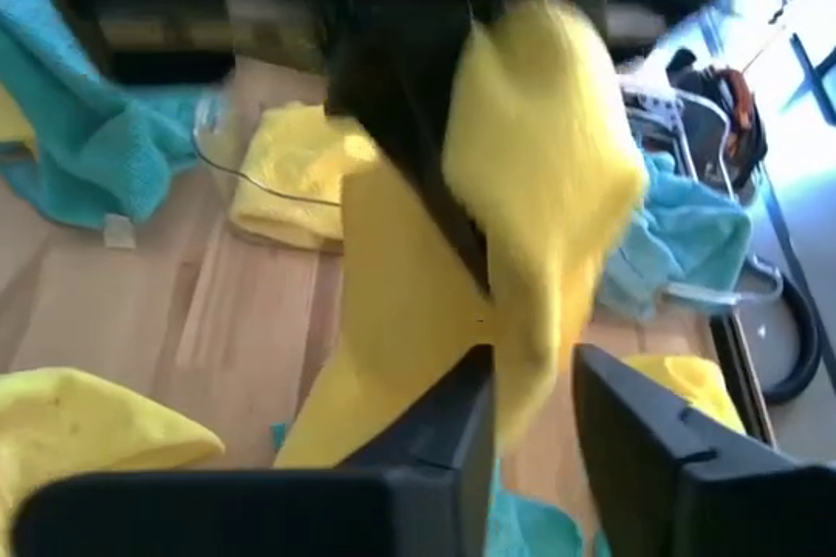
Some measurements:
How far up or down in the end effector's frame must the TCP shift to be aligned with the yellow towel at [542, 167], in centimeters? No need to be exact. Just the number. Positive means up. 4
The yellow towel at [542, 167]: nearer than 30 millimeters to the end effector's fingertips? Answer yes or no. No
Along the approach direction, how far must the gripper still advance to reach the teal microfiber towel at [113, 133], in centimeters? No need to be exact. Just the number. 27
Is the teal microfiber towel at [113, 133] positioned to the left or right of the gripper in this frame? left
